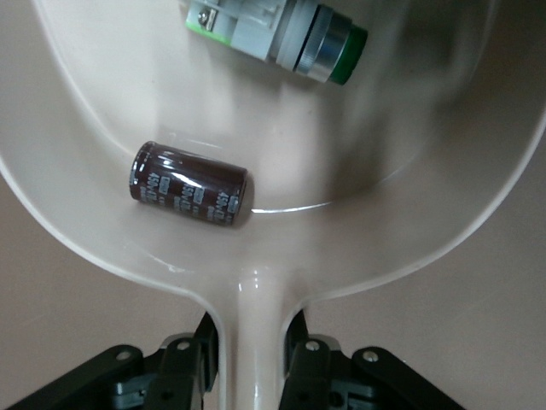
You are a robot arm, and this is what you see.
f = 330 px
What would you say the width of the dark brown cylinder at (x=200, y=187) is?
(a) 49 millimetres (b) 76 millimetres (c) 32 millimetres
c
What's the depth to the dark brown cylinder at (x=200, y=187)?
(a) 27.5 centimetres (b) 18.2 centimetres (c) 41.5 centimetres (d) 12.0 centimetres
b
